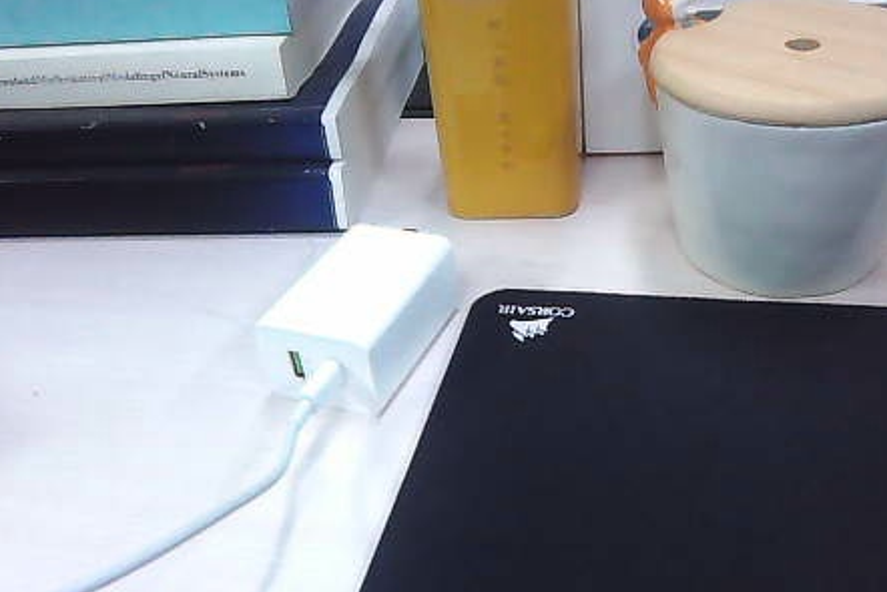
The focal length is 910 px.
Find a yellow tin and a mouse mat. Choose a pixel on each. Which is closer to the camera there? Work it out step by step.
Yellow tin: pixel (492, 49), depth ≈ 35.8 cm
Mouse mat: pixel (757, 570), depth ≈ 24.0 cm
Depths: 24.0 < 35.8
Answer: mouse mat
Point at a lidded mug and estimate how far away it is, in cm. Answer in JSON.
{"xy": [811, 145], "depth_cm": 29.3}
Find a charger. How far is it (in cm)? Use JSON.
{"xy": [360, 312], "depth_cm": 30.8}
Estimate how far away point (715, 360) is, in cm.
30.9
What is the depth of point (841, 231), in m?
0.320
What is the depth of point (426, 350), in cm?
33.4
